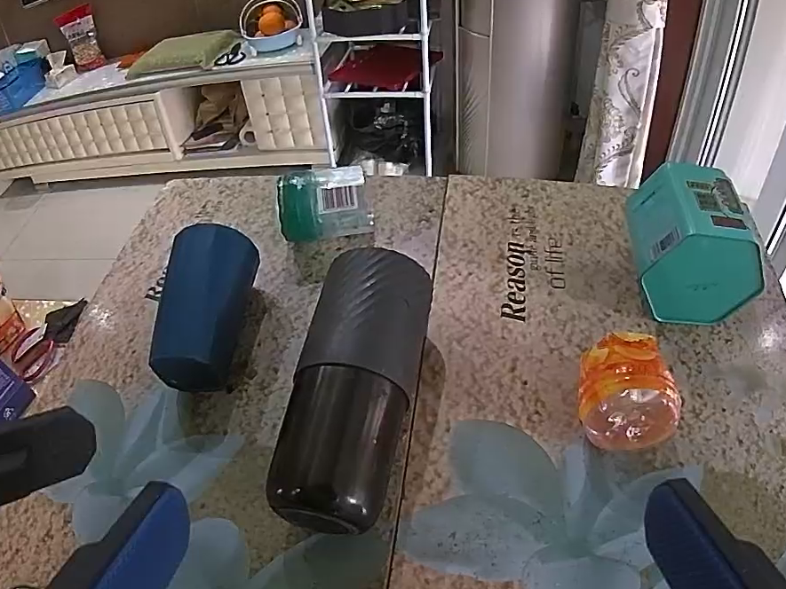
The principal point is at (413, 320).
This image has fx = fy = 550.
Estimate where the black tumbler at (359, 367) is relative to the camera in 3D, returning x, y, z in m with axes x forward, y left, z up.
(0.313, 0.035, -0.023)

